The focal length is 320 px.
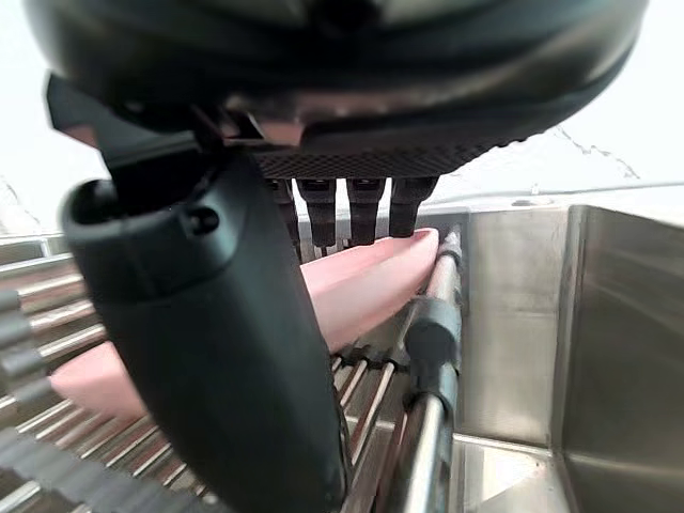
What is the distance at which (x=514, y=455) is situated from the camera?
0.239 meters

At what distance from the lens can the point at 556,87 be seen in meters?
0.046

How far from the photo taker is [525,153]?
0.351 m

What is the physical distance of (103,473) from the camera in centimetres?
11.9

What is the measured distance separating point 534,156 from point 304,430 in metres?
0.388

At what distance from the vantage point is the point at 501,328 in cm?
23.5

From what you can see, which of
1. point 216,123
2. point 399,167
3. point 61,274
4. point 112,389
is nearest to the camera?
point 216,123

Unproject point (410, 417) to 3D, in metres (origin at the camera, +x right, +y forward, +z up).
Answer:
(0.018, 0.087, -0.042)

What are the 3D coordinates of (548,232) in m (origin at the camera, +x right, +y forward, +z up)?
(0.136, 0.214, 0.019)

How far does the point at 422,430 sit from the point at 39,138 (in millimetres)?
911

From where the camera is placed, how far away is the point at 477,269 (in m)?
0.237

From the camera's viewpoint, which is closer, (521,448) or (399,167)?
(399,167)

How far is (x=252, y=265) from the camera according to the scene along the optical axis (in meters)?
0.054

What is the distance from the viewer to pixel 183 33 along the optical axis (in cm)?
3.9

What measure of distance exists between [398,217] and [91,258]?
12.4 cm

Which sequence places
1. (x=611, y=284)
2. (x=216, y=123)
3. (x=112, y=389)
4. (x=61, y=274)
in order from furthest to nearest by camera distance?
(x=61, y=274)
(x=611, y=284)
(x=112, y=389)
(x=216, y=123)

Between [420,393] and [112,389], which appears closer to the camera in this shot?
[420,393]

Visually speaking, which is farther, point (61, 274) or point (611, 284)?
point (61, 274)

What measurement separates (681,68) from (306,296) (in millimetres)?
441

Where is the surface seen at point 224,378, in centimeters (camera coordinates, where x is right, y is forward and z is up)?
(-2.0, 5.4, -2.0)

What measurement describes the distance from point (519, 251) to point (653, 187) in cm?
22.3

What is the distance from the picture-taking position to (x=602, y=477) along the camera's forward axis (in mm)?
185
